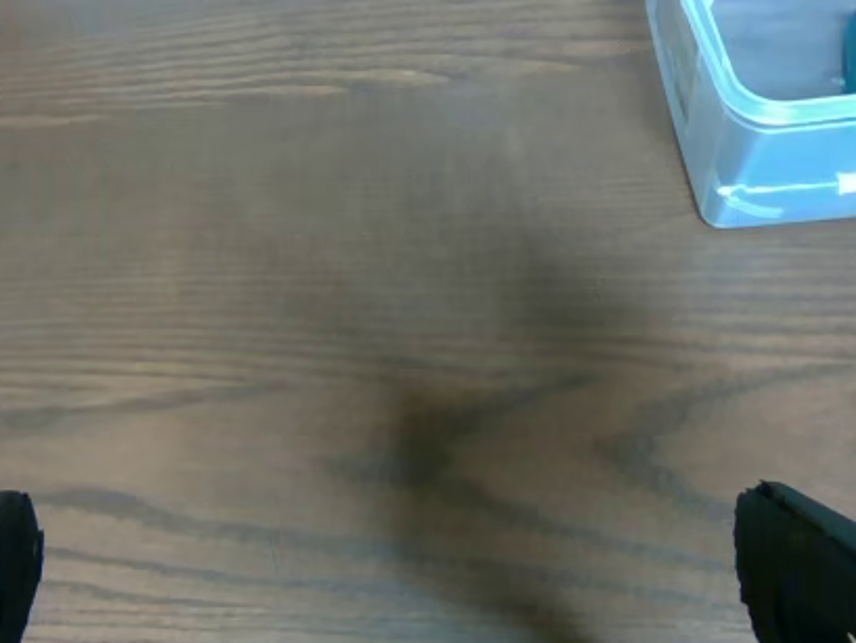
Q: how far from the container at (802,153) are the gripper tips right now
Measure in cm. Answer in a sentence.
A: The distance from the fingertips to the container at (802,153) is 22.9 cm.
